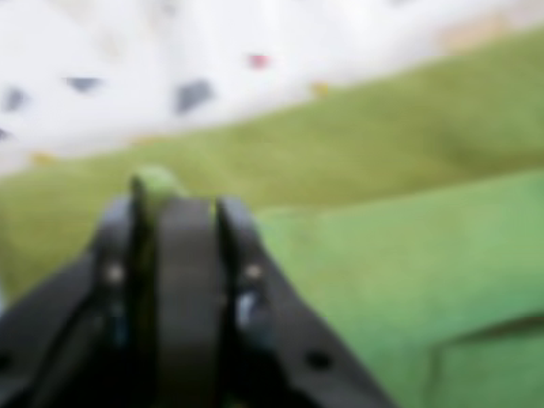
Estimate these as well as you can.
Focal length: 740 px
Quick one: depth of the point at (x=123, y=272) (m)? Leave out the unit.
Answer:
0.099
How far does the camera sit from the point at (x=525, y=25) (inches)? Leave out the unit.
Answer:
8.1
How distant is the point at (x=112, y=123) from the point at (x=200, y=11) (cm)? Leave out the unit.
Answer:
3.7
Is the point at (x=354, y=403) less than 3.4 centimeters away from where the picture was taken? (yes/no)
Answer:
no
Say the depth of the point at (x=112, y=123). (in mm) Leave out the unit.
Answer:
198
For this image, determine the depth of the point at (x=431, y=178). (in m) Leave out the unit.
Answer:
0.186
